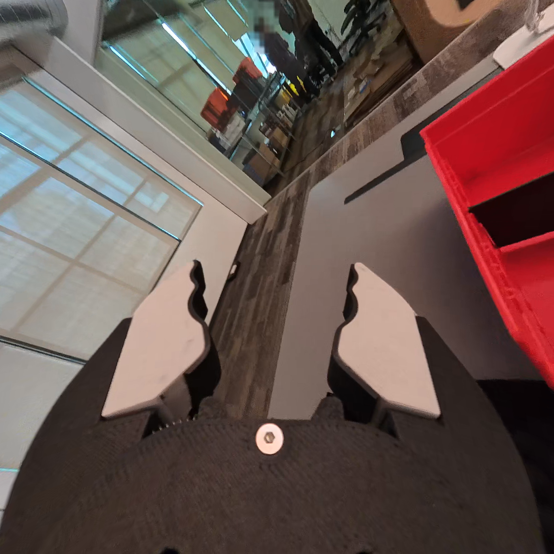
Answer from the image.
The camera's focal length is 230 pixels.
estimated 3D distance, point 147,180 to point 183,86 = 2.19m
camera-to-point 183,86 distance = 3.86m
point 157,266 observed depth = 2.63m
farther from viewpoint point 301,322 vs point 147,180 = Point 147,180
